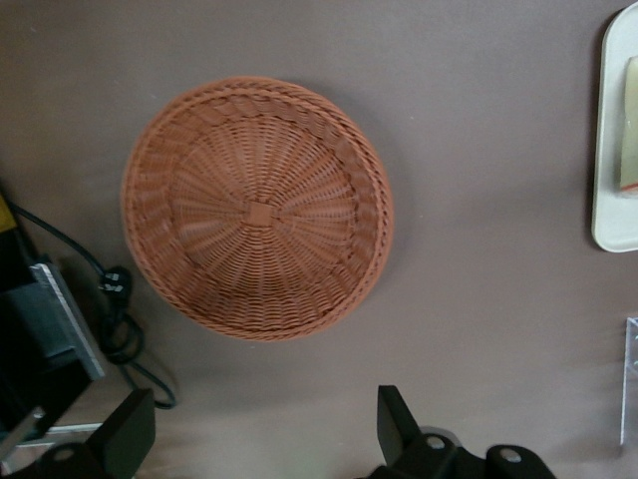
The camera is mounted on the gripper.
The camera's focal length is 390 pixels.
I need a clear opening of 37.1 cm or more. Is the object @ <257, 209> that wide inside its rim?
no
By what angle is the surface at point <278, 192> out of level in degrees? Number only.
2
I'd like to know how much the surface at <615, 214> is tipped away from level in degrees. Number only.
1
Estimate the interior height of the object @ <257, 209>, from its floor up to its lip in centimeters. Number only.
4.5
